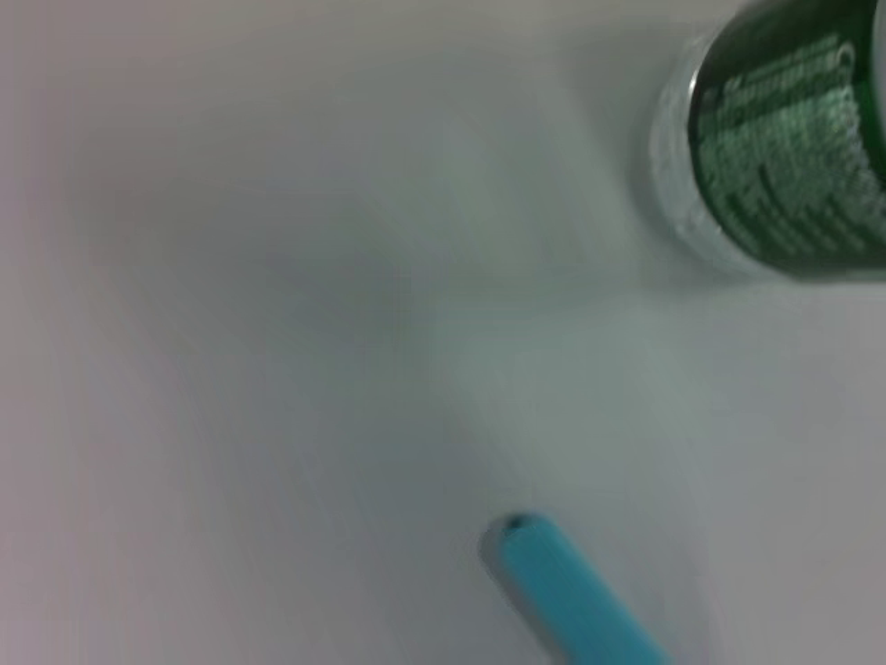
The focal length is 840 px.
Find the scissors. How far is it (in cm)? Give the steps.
Pixel: (575, 603)
Edges: (544, 627), (601, 580)
Span in pixels = sqrt((601 - 544)**2 + (627 - 580)**2) = 74 px
Physical span ~ 1.6 cm
Distance = focal length * physical span / span in pixels = 840 * 1.6 / 74 = 18.2 cm
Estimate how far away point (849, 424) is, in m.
0.20
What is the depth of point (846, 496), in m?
0.20
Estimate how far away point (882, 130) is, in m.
0.11
